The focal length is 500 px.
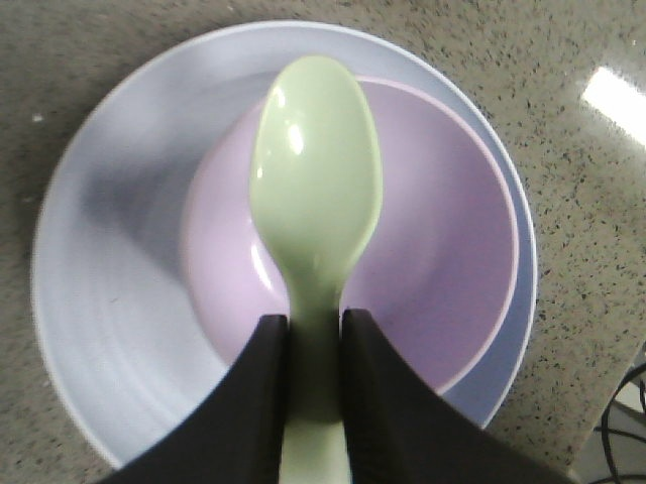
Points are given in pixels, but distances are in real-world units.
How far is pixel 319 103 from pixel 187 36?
0.151 m

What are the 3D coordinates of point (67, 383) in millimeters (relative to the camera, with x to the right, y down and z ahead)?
(-101, 67, 206)

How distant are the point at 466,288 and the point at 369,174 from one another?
11.0 centimetres

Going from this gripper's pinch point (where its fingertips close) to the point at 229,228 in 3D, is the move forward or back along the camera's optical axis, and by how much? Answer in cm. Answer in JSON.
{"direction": "forward", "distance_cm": 10.1}

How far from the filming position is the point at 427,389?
8.4 centimetres

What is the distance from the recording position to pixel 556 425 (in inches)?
10.30

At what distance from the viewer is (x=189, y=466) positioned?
0.062 m

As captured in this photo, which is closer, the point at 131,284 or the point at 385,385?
the point at 385,385

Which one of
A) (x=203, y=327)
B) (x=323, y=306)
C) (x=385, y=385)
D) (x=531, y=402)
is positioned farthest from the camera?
(x=531, y=402)

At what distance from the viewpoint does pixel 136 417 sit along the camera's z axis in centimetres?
21.4

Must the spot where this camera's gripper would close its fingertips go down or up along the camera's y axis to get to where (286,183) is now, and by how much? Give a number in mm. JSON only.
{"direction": "up", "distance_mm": 39}

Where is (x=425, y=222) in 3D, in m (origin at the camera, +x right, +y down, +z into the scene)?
(0.053, 0.001, 0.236)

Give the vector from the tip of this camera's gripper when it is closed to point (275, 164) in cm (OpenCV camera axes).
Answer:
(-1.0, -4.4, 0.5)

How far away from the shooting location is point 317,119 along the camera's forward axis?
5.05 inches

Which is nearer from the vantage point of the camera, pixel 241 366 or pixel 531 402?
pixel 241 366

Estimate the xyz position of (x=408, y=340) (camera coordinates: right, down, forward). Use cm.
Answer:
(4.0, 5.1, 21.5)

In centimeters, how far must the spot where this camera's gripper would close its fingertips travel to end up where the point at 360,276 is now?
12.5

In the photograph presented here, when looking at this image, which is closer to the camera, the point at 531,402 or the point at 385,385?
the point at 385,385

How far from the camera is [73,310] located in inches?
8.41

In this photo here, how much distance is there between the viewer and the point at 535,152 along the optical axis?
0.895 feet

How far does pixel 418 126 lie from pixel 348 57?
0.172 ft

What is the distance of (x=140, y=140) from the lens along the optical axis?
229 mm

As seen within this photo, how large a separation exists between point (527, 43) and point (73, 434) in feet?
0.990

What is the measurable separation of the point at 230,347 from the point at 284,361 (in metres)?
0.098

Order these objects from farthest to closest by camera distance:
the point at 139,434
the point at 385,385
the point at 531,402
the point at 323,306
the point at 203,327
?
the point at 531,402 > the point at 139,434 > the point at 203,327 > the point at 323,306 > the point at 385,385

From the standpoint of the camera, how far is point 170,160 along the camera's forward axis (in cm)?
23.3

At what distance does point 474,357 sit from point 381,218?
0.245 ft
